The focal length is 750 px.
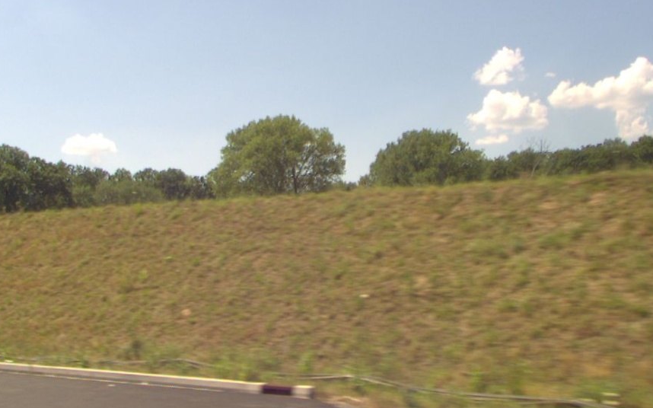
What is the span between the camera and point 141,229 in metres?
17.7

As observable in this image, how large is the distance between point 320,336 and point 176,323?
122 inches

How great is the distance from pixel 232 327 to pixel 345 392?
3449mm

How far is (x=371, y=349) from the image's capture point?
11329 mm

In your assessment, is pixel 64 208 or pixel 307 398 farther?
pixel 64 208

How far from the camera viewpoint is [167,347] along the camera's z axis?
12.8 m

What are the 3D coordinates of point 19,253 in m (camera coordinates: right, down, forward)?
(-8.01, 1.23, 18.85)

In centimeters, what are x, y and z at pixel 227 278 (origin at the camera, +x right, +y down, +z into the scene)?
(-197, 140, 1450)

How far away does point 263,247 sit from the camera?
1508 centimetres

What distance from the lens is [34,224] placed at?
20288 millimetres

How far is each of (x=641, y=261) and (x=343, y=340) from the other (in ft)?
14.5

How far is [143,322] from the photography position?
13969mm

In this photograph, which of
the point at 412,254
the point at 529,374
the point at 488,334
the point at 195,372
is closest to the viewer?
the point at 529,374

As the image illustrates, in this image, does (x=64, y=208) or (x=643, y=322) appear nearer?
(x=643, y=322)

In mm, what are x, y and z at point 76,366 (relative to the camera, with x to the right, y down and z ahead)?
(-4304, 2674, 12343)

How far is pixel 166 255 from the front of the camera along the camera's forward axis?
52.8 feet

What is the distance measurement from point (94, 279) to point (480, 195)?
27.5ft

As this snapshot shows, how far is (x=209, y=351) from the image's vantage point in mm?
12511

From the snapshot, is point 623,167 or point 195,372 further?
point 623,167

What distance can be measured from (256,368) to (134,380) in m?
2.14

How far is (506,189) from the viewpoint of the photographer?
564 inches

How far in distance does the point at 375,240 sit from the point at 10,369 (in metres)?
6.99

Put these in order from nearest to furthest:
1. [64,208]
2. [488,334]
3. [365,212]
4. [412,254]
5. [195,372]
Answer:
[488,334] → [195,372] → [412,254] → [365,212] → [64,208]
